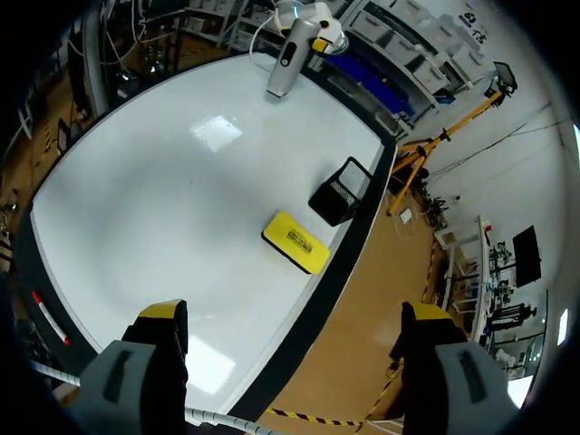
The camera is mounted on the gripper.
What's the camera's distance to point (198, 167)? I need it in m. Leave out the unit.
0.290
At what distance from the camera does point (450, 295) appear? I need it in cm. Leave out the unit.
154.7
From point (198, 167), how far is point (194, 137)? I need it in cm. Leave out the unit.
7.3
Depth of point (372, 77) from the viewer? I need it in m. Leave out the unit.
1.236
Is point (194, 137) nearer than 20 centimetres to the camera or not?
no
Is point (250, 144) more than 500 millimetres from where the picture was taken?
no
